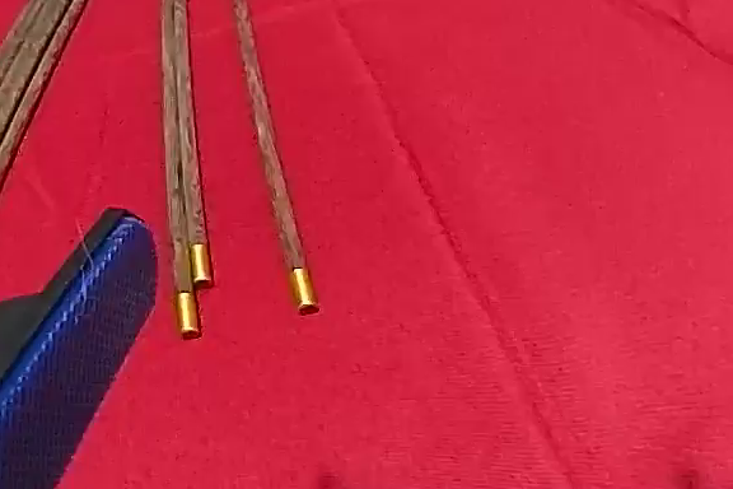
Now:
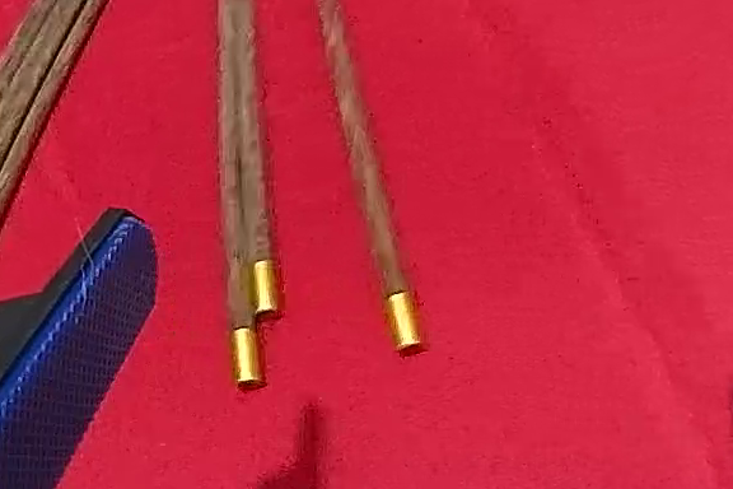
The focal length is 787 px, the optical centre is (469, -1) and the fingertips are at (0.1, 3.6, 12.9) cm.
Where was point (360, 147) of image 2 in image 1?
[272, 162]
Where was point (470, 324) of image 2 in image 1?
[352, 293]
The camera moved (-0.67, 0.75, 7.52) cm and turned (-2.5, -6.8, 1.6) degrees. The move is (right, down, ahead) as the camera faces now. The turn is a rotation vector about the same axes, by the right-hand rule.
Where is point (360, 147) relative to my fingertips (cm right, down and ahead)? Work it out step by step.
Same point in image 1: (272, 162)
Lens distortion: too large to triangulate
Estimated depth ≈ 23.5 cm
Right of the camera = (x − centre x) × depth ÷ focal length = (360 − 469) × 23.5 ÷ 787 = -3.3 cm
Down from the camera = (y − centre y) × depth ÷ focal length = (147 − (-1)) × 23.5 ÷ 787 = 4.4 cm
Offset = (right, down, depth) − fingertips = (-3.3, 4.4, 23.5) − (0.1, 3.6, 12.9) = (-3.4, 0.8, 10.6) cm
If I closed now, would that point be between the fingertips? no
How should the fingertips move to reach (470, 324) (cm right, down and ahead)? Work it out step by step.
Same point in image 1: (352, 293)
Lens distortion: large, but it mostly cancels out here
Corrected for the turn = (352, 293) rotated by (2.5, 6.8, -1.6) degrees = (455, 254)
Disparity in y = 254 − 324 = -70 px
Pixels from centre = 254 − (-1) = 255 px
Depth = (focal length × move down − pixels from centre × move ahead) ÷ disparity = (787 × 0.75 − 255 × 7.52) ÷ (-70) = (590.25 − 1917.6) ÷ (-70) = -1327.35 ÷ (-70) = 19.0 cm
Right of the camera ≈ 0.0 cm
Down from the camera ≈ 8.3 cm
Offset = (right, down, depth) − fingertips = (0.0, 8.3, 19.0) − (0.1, 3.6, 12.9) = (-0.1, 4.7, 6.1) cm
If I closed now, would that point be between the fingertips? no
